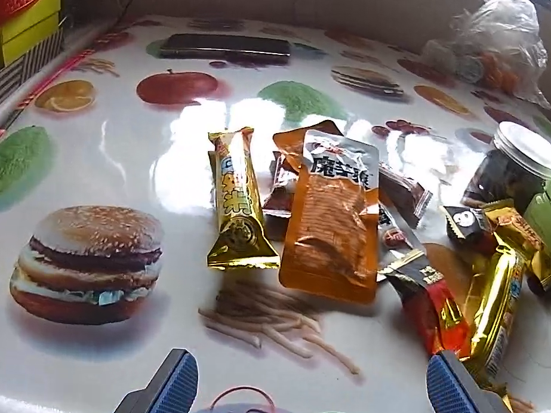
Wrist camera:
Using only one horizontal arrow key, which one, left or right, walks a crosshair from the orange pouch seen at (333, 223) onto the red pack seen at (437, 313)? right
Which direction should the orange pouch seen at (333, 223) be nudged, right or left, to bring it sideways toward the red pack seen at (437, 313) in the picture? right
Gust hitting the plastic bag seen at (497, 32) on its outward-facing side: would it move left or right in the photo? left
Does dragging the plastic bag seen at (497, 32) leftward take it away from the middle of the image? no
